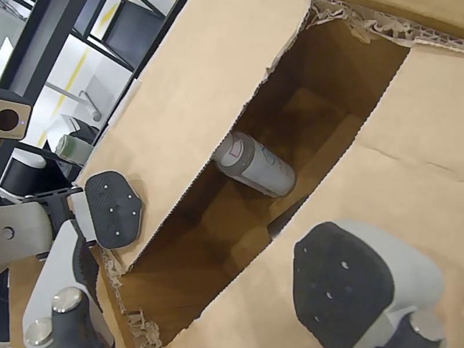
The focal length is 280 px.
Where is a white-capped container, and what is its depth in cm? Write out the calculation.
Location: (239, 156)
Edge pixels: (244, 184), (267, 149)
Size in the image = √((267 − 244)² + (184 − 149)²) = 42 px
Physical size ≈ 3.8 cm
Depth = focal length × physical size ÷ size in the image = 280 × 3.8 ÷ 42 = 25.3 cm
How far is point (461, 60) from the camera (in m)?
0.101
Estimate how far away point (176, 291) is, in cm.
24.8
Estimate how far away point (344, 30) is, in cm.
15.1
